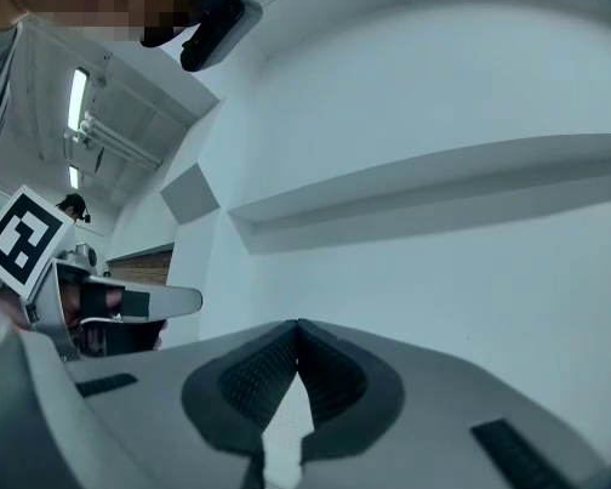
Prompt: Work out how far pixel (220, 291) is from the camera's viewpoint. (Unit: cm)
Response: Estimated at 62.4 cm.

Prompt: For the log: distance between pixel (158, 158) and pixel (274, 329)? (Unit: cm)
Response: Looks like 300.2 cm.

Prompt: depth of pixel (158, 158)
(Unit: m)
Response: Somewhere near 1.947 m.

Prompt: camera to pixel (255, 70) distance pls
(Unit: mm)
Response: It's about 1032 mm away.

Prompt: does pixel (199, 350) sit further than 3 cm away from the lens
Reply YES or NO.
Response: YES

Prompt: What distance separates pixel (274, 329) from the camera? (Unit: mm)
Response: About 96 mm from the camera.

